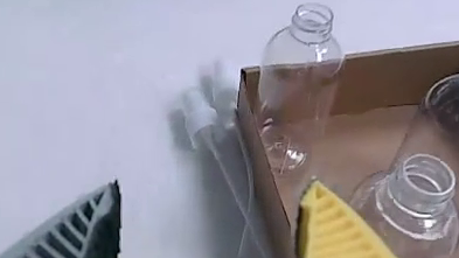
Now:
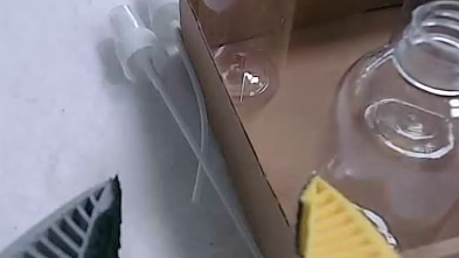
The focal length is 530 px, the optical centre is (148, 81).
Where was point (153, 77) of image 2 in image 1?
[214, 149]
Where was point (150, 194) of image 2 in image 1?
[205, 243]
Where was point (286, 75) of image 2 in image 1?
[320, 156]
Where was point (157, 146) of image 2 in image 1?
[212, 205]
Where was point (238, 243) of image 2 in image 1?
out of view
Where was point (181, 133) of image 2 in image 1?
[232, 196]
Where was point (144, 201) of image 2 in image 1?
[200, 248]
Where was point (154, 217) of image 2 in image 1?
out of view
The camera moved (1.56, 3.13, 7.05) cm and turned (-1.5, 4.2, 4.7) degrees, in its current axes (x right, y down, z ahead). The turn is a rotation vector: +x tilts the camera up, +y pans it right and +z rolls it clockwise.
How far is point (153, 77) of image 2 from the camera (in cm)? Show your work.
Match in image 1: (214, 149)
Lens distortion: small
With the camera's turn undone = (214, 149) rotated by (1.5, -4.2, -4.7) degrees = (179, 131)
Parallax in y = 131 - 77 = 54 px
Pixels from centre = 131 - 81 = 50 px
Depth = (focal length × move down - pixels from centre × move ahead) / parallax = (530 × 3.13 - 50 × 7.05) / 54 = (1658.9 - 352.5) / 54 = 1306.4 / 54 = 24.2 cm
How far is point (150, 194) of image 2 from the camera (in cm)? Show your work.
Match in image 1: (205, 243)
Lens distortion: small
With the camera's turn undone = (205, 243) rotated by (1.5, -4.2, -4.7) degrees = (178, 223)
Parallax in y = 223 - 194 = 29 px
Pixels from centre = 223 - 81 = 142 px
Depth = (focal length × move down - pixels from centre × move ahead) / parallax = (530 × 3.13 - 142 × 7.05) / 29 = (1658.9 - 1001.1) / 29 = 657.8 / 29 = 22.7 cm
